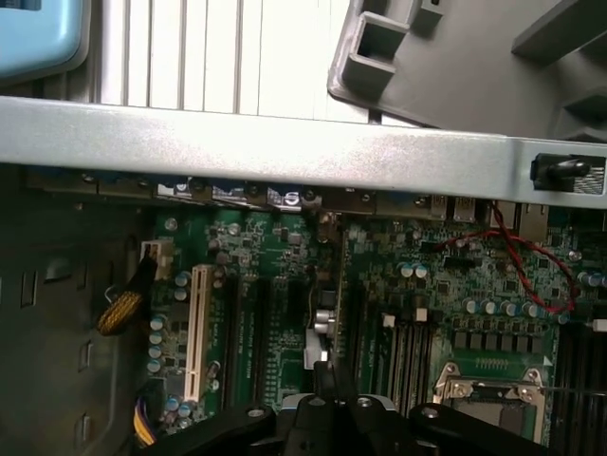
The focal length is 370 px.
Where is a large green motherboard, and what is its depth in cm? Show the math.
Location: (439, 327)
Edges: (152, 315), (561, 326)
Span in the image = √((561 − 152)² + (326 − 315)²) = 409 px
Real span ≈ 27.4 cm
Depth = focal length × real span / span in the image = 370 × 27.4 / 409 = 24.8 cm
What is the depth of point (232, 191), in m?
0.135
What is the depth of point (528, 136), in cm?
25.6
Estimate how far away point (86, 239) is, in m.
0.181
